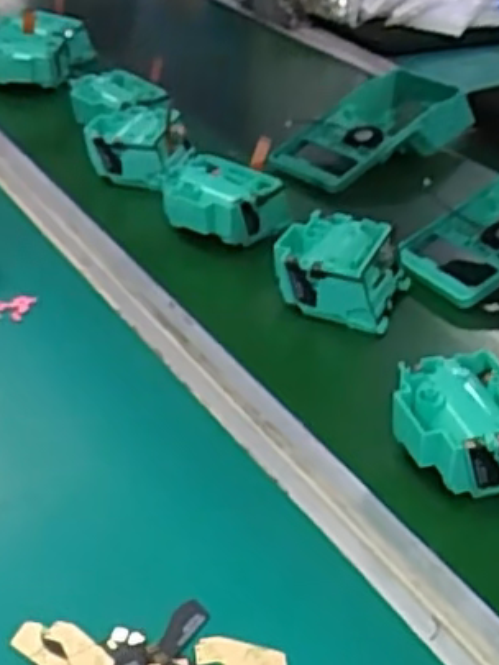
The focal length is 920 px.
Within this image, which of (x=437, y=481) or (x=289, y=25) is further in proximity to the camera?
(x=289, y=25)

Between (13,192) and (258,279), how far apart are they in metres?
0.215

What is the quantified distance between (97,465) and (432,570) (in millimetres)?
186

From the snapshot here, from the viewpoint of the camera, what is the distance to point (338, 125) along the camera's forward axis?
2.782ft

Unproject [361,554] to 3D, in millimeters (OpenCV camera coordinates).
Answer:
(51, 100, 407)

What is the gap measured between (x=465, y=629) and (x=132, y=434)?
213 mm

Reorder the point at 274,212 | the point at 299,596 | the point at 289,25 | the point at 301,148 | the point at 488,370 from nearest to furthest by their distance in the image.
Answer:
the point at 299,596, the point at 488,370, the point at 274,212, the point at 301,148, the point at 289,25

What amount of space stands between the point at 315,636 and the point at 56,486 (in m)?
0.172

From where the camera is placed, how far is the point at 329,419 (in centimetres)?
61.6

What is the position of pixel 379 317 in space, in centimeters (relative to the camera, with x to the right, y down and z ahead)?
(8.2, -0.9, 57.7)

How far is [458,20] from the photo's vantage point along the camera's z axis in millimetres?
1214

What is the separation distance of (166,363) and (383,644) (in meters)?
0.233

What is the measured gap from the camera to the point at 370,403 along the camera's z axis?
588 mm

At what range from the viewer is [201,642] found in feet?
1.191

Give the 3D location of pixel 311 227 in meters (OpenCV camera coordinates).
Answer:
(0.041, -0.069, 0.621)

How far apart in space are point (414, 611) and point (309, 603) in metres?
0.045

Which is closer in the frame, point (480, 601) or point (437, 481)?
point (480, 601)

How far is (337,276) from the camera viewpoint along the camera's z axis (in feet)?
1.885

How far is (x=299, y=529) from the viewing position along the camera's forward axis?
421 mm

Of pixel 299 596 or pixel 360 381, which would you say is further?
pixel 360 381

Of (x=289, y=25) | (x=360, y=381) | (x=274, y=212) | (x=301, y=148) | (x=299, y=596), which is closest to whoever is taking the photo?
(x=299, y=596)

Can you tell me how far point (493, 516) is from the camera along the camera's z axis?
437 millimetres

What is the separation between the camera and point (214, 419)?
0.500 metres
